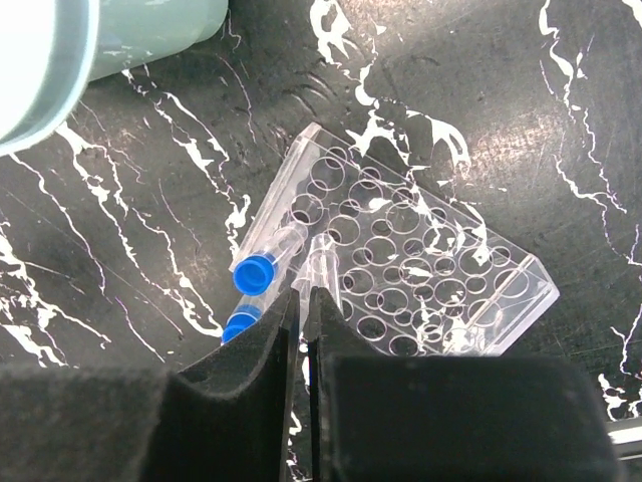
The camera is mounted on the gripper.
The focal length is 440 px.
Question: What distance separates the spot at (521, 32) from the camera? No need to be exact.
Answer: Roughly 18 cm.

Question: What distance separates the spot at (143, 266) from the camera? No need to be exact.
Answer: Roughly 26 cm.

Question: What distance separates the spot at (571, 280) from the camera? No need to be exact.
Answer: Roughly 22 cm.

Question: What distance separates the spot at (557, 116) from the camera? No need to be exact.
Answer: Roughly 19 cm.

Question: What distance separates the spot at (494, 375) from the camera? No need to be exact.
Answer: Roughly 3 cm.

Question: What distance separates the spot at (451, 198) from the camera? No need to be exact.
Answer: Roughly 21 cm.

